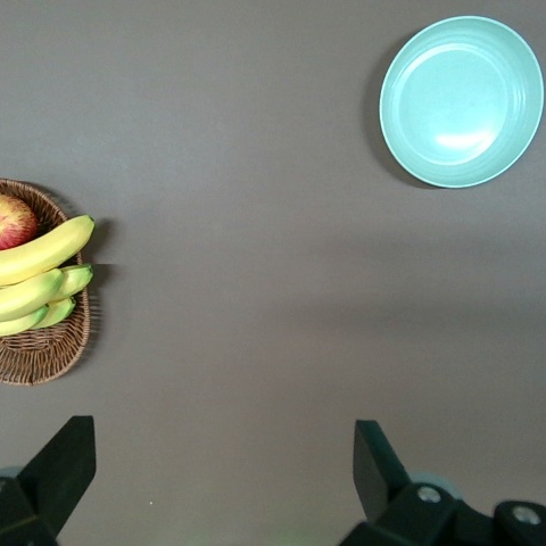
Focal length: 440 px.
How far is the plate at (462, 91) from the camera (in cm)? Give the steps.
Actual size ≈ 19.4 cm
Edge pixels: (380, 101), (543, 101)
Size in the image = 543 - 380 = 163 px
Depth = focal length * actual size / size in the image = 440 * 19.4 / 163 = 52.4 cm
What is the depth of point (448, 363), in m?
0.619
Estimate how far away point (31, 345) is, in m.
0.616
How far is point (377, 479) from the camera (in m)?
0.120
